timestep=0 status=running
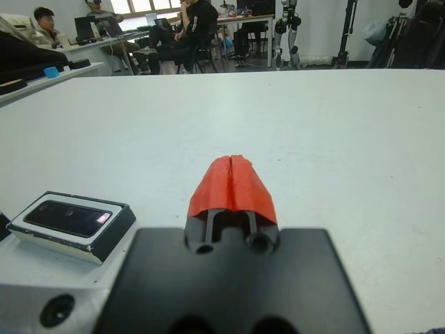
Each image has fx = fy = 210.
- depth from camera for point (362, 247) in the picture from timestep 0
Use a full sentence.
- Point (362, 247) in the picture from timestep 0 has a depth from the camera of 6.0 inches.
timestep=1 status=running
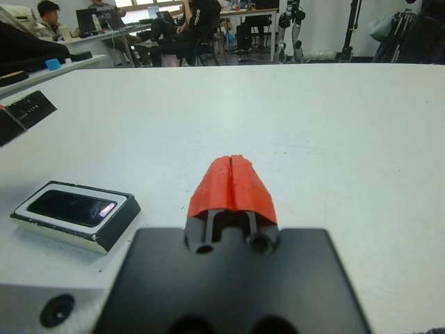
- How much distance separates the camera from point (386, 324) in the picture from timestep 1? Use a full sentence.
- In camera coordinates, point (386, 324) in the picture from timestep 1 has a depth of 4.4 inches.
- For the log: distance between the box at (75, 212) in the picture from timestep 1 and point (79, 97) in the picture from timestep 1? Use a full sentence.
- Between the box at (75, 212) in the picture from timestep 1 and point (79, 97) in the picture from timestep 1, the distance is 19.4 inches.
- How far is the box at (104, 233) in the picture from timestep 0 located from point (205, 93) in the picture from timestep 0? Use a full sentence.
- The segment joining the box at (104, 233) in the picture from timestep 0 and point (205, 93) in the picture from timestep 0 has a length of 16.7 inches.
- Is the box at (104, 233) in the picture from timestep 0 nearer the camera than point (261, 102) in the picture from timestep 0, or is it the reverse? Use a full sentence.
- In the comparison between the box at (104, 233) in the picture from timestep 0 and point (261, 102) in the picture from timestep 0, the closer to the camera is the box at (104, 233) in the picture from timestep 0.
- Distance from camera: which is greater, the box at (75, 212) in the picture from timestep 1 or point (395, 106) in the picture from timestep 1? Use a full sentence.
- Of the box at (75, 212) in the picture from timestep 1 and point (395, 106) in the picture from timestep 1, the one farther from the camera is point (395, 106) in the picture from timestep 1.
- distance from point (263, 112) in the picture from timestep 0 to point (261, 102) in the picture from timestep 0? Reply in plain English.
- Straight-line distance, point (263, 112) in the picture from timestep 0 to point (261, 102) in the picture from timestep 0: 1.9 inches.
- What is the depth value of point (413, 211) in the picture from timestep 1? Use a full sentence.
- Judging by eye, point (413, 211) in the picture from timestep 1 is 6.5 inches from the camera.
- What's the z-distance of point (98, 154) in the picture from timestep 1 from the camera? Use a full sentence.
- Seen from the camera, point (98, 154) in the picture from timestep 1 lies at a depth of 11.4 inches.
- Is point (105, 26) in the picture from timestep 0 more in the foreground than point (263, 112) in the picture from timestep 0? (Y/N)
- N
